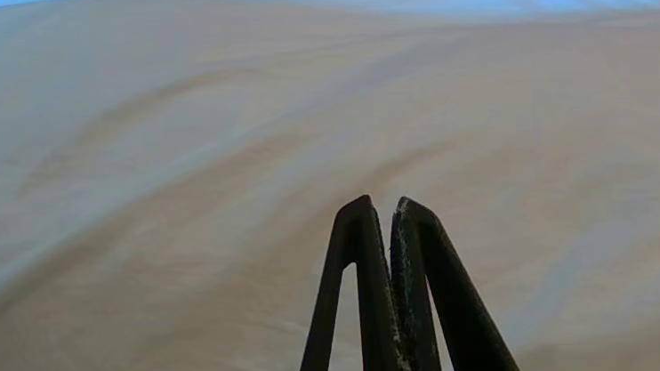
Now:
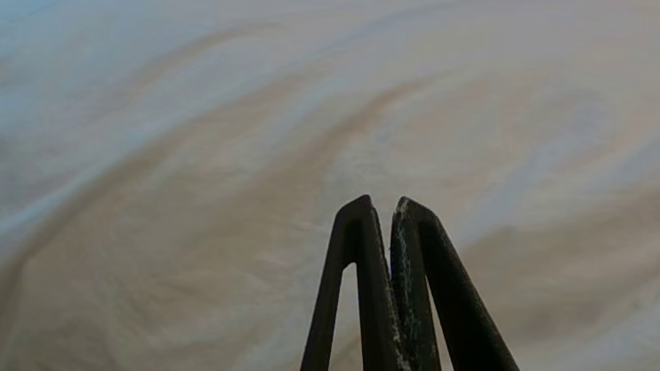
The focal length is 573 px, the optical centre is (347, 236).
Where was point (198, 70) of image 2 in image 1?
[159, 128]
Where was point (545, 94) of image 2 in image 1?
[588, 165]
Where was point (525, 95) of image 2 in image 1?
[563, 166]
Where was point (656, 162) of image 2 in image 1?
out of view
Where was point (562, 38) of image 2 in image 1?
[604, 89]
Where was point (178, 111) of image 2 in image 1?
[132, 182]
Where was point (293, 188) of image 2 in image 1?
[274, 282]
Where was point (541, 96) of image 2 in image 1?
[583, 167]
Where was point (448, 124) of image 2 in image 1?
[468, 203]
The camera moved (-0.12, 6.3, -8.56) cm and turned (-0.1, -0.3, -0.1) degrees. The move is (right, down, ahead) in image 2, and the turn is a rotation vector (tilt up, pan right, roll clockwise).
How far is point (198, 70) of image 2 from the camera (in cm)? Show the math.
Match in image 1: (159, 128)
Lens distortion: small
Without the rotation = (159, 128) rotated by (0.1, 0.3, 0.1) degrees = (162, 127)
Shift in y = 127 − 70 = 57 px
Pixels from centre = 127 − 236 = -109 px
Depth = (focal length × move down − pixels from centre × move ahead) / shift = (573 × 6.3 − (-109) × (-8.56)) / 57 = (3609.9 − 933.04) / 57 = 2676.86 / 57 = 47.0 cm
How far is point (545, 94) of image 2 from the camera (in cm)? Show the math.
Match in image 1: (588, 165)
Lens distortion: small
Without the rotation = (588, 165) rotated by (0.1, 0.3, 0.1) degrees = (592, 164)
Shift in y = 164 − 94 = 70 px
Pixels from centre = 164 − 236 = -72 px
Depth = (focal length × move down − pixels from centre × move ahead) / shift = (573 × 6.3 − (-72) × (-8.56)) / 70 = (3609.9 − 616.32) / 70 = 2993.58 / 70 = 42.8 cm
